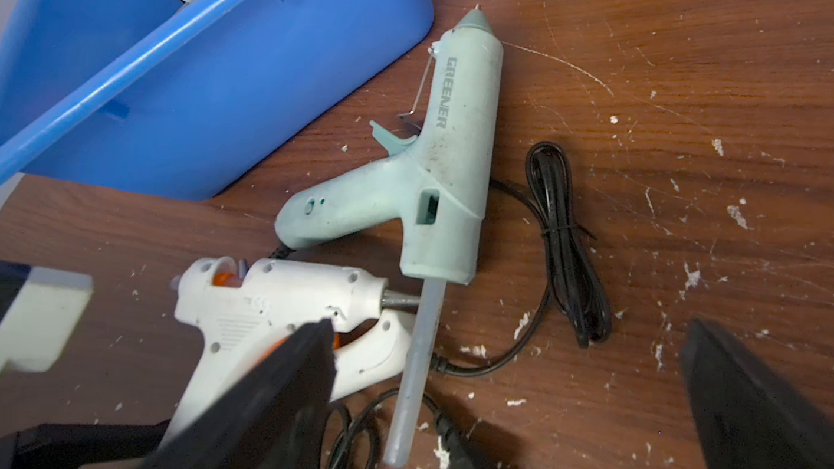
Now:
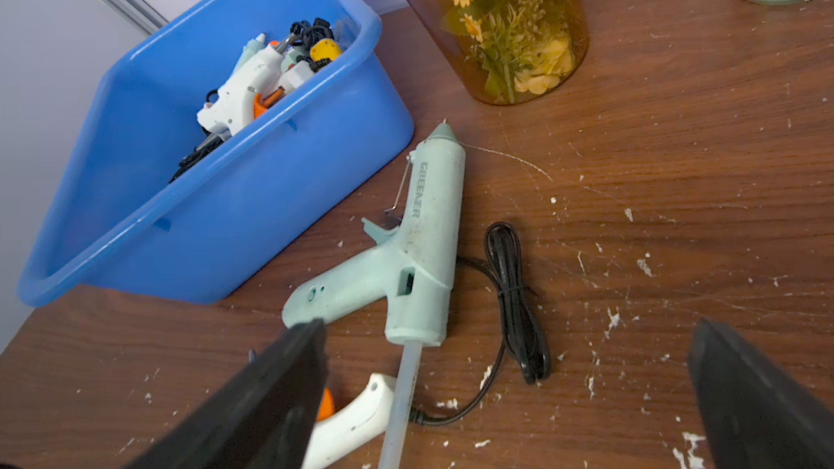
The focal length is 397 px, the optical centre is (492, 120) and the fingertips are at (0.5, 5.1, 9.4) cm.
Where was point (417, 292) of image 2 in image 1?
[442, 222]
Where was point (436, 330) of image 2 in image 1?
[464, 269]
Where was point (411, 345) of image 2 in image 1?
[432, 283]
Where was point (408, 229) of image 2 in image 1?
[430, 142]
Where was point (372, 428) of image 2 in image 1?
[384, 372]
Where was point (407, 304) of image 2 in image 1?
[430, 236]
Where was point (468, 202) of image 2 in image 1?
[504, 112]
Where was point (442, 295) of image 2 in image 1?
[472, 227]
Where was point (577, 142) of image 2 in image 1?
[648, 48]
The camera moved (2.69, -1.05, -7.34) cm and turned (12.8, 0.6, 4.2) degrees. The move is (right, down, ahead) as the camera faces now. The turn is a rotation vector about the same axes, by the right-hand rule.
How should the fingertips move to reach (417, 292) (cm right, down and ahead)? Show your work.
Same point in image 1: (442, 222)
Lens distortion: small, but non-square pixels can throw off triangulation
Depth ~ 26.2 cm
Right of the camera ~ -5.0 cm
Down from the camera ~ 10.6 cm
From the fingertips = (right, down, depth) - fingertips = (-5.0, 10.6, 26.2) - (0.5, 5.1, 9.4) = (-5.5, 5.5, 16.8) cm
Would the fingertips close on that exact spot? no
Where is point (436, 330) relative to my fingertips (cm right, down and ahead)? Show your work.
Same point in image 1: (464, 269)
Lens distortion: small, but non-square pixels can throw off triangulation
Depth ~ 25.7 cm
Right of the camera ~ -3.7 cm
Down from the camera ~ 12.7 cm
From the fingertips = (right, down, depth) - fingertips = (-3.7, 12.7, 25.7) - (0.5, 5.1, 9.4) = (-4.2, 7.6, 16.3) cm
Would the fingertips close on that exact spot? no
